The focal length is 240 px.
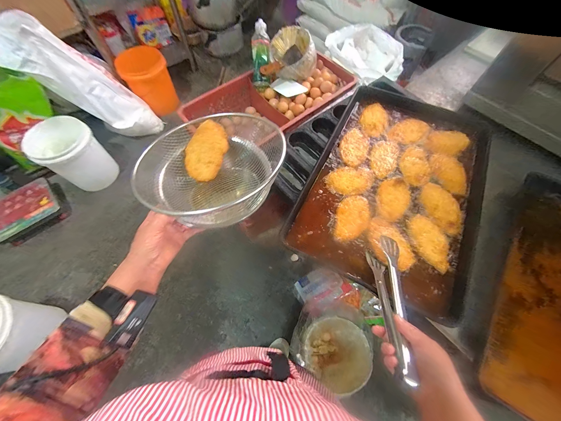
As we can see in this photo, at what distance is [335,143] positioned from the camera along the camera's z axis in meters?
0.694

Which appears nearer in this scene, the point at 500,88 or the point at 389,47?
the point at 500,88

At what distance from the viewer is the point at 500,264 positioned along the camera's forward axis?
58.9 centimetres

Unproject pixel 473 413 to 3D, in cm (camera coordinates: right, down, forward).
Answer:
(22.2, 23.3, 27.2)

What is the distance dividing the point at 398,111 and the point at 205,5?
5.144 feet

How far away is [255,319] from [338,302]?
43.9 cm

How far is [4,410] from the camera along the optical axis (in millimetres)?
236

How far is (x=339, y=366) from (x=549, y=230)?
0.857 m

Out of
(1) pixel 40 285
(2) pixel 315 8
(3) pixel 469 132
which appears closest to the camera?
(3) pixel 469 132

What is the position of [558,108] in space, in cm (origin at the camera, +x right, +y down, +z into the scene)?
(81.5, -29.9, 69.2)

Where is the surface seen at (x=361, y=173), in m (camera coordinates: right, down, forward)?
(0.221, -0.102, 0.646)

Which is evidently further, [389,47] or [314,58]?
[389,47]

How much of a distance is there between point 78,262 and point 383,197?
1593 millimetres

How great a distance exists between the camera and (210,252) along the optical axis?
1.383m

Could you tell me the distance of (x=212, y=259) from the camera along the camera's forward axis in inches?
53.95

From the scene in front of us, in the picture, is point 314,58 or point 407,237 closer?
point 407,237

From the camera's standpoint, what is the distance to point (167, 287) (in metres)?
1.308

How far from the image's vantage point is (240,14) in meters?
1.792

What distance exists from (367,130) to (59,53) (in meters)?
1.594

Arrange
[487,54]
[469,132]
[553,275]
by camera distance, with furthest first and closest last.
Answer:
[487,54] > [469,132] > [553,275]

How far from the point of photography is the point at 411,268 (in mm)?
540

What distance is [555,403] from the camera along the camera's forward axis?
1.642 feet

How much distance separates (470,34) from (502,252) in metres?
1.114
